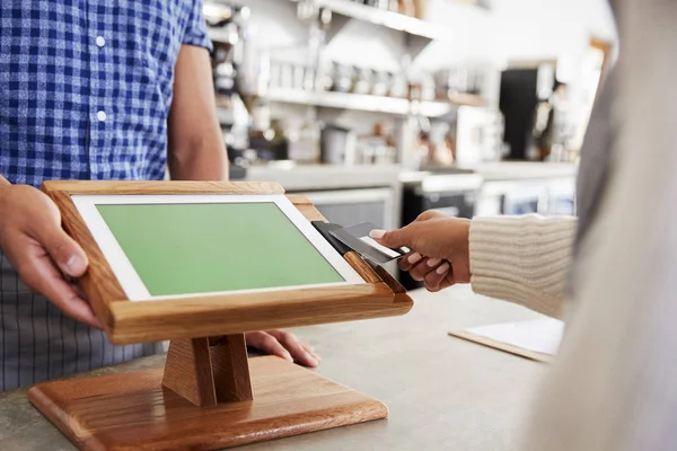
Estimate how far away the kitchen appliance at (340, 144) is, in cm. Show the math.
Endpoints: (337, 125), (337, 164)
True size ~ 23.1 cm
Apparent size = 164 - 125 = 39 px
Focal length ~ 750 px
Distance = focal length * true size / apparent size = 750 * 23.1 / 39 = 444.2 cm
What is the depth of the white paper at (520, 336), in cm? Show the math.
Endpoints: (466, 328), (556, 349)
True size ~ 16.2 cm
Apparent size = sqrt((556 - 466)**2 + (349 - 328)**2) = 92 px
Distance = focal length * true size / apparent size = 750 * 16.2 / 92 = 132.1 cm
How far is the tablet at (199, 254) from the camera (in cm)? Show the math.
Endpoints: (71, 196), (365, 282)
True size ~ 33.6 cm
Apparent size = sqrt((365 - 71)**2 + (282 - 196)**2) = 306 px
Distance = focal length * true size / apparent size = 750 * 33.6 / 306 = 82.4 cm
